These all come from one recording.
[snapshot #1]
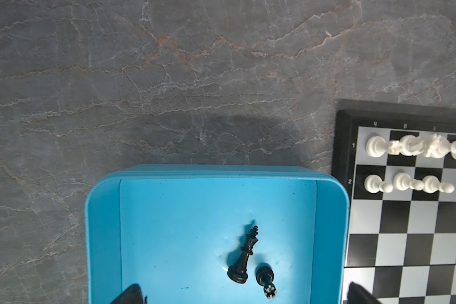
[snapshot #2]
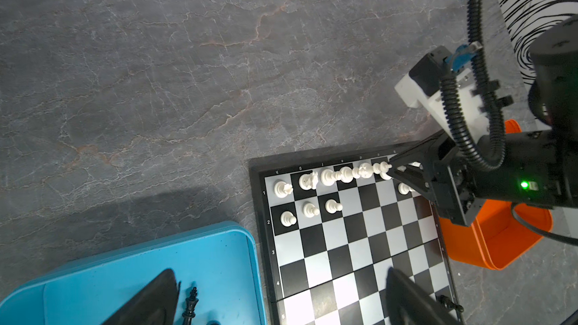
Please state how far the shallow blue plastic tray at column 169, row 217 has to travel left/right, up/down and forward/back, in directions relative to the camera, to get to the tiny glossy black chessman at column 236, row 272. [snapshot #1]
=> Right 6.1 cm, down 4.6 cm, back 0.1 cm
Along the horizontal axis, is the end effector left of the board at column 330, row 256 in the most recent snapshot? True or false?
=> True
